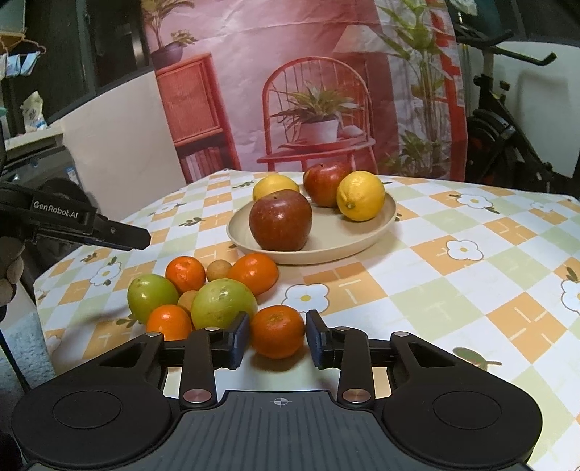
Input: What's the depth to the beige plate? (Unit: cm) Reply in plain English.
Output: Approximately 22.0 cm.
Input: Say the depth of the point at (x=278, y=263). (Unit: cm) Reply in plain English.
Output: Somewhere near 24.8 cm.
Input: What is the direct line distance between the point at (x=58, y=349) and the point at (x=402, y=424)? (Unit: cm) Reply in plain English.
Output: My estimate is 31.4 cm.
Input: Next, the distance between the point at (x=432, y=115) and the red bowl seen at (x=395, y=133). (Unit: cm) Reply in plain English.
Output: I can't answer that: there isn't a red bowl in the photo.
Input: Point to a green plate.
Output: I don't see the green plate anywhere in the frame.
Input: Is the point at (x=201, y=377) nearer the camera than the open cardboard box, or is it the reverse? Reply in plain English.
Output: I can't answer that: there isn't an open cardboard box in the photo.
